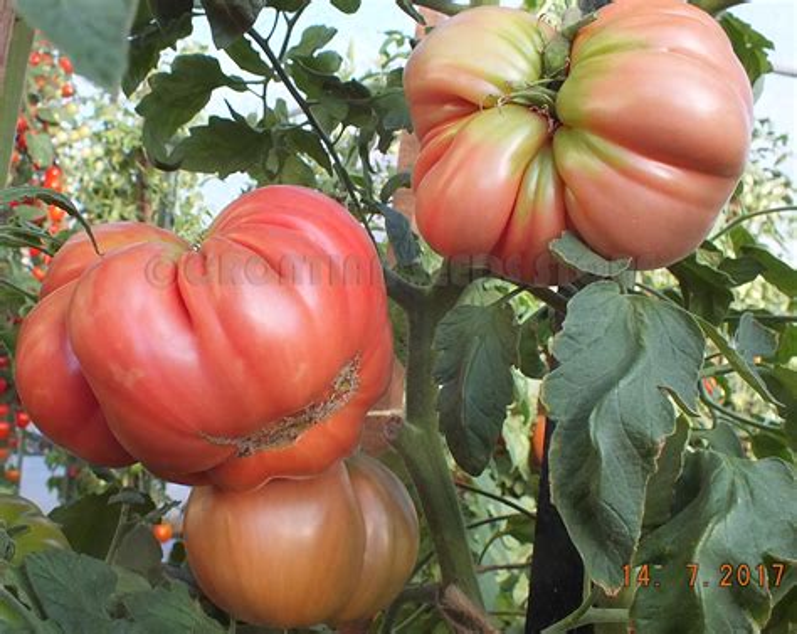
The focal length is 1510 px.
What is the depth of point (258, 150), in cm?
68.2
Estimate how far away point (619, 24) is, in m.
0.510
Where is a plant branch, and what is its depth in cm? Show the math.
Pixel: (315, 126)
Opposite edges: (253, 29), (375, 241)
Span in pixels = sqrt((375 - 253)^2 + (241 - 29)^2) = 245 px
Physical span ≈ 10.4 cm
Distance from the camera = focal length * physical span / span in pixels = 1510 * 10.4 / 245 = 64.1 cm
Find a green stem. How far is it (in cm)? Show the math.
Pixel: (431, 448)
Opposite edges: (424, 296), (475, 602)
Span in pixels = sqrt((475 - 424)^2 + (602 - 296)^2) = 310 px
Physical span ≈ 12.5 cm
Distance from the camera = focal length * physical span / span in pixels = 1510 * 12.5 / 310 = 60.9 cm
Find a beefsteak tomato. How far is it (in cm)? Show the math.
Pixel: (212, 342)
Opposite edges: (17, 375), (384, 311)
Span in pixels = sqrt((384 - 17)^2 + (375 - 311)^2) = 373 px
Physical span ≈ 12.3 cm
Distance from the camera = focal length * physical span / span in pixels = 1510 * 12.3 / 373 = 49.8 cm
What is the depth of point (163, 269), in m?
0.503
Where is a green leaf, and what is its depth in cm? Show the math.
Pixel: (616, 414)
Opposite edges: (592, 575), (633, 296)
Span in pixels = sqrt((633 - 592)^2 + (575 - 296)^2) = 282 px
Physical span ≈ 8.9 cm
Distance from the camera = focal length * physical span / span in pixels = 1510 * 8.9 / 282 = 47.7 cm
